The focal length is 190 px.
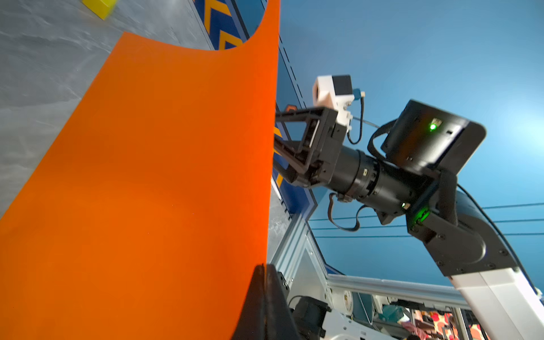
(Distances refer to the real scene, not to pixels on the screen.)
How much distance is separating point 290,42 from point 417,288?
2.478ft

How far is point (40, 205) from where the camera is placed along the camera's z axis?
0.446 ft

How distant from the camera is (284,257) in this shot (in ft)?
1.810

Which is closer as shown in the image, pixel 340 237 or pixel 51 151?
pixel 51 151

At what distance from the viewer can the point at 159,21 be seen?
1.253 ft

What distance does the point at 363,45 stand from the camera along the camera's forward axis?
15.87 inches

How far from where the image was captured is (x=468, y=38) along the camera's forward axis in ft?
1.088

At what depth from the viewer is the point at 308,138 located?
0.640ft

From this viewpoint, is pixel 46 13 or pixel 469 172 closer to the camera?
pixel 46 13

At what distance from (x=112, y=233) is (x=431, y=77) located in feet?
1.761

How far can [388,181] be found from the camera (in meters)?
0.223

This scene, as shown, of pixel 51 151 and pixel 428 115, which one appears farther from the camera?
pixel 428 115

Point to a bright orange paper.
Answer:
(148, 191)

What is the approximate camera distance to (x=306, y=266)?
64.4 cm

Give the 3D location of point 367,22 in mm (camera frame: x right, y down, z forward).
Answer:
(205, -275, 384)

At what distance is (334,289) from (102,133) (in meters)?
0.861

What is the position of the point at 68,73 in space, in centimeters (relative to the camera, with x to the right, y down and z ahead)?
(-26.6, -11.9, 25.6)

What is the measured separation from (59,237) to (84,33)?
30.2 cm
